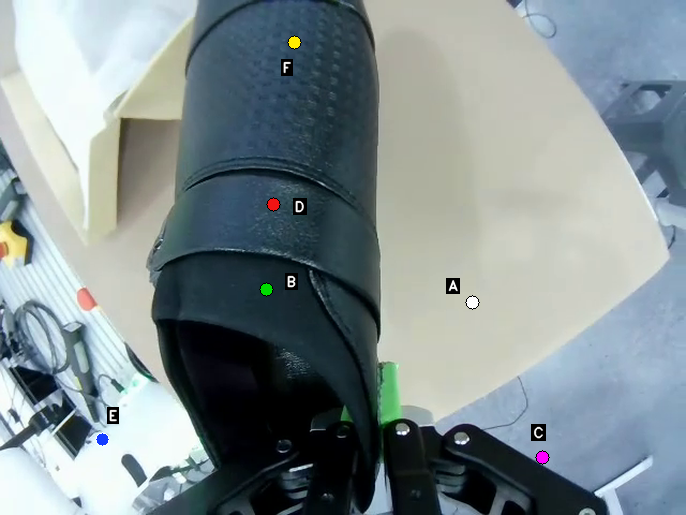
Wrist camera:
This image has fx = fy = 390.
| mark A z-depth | 0.33 m. |
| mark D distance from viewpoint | 0.09 m. |
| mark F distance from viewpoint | 0.11 m. |
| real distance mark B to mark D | 0.02 m. |
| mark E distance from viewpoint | 0.45 m. |
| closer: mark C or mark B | Mark B. |
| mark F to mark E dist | 0.55 m. |
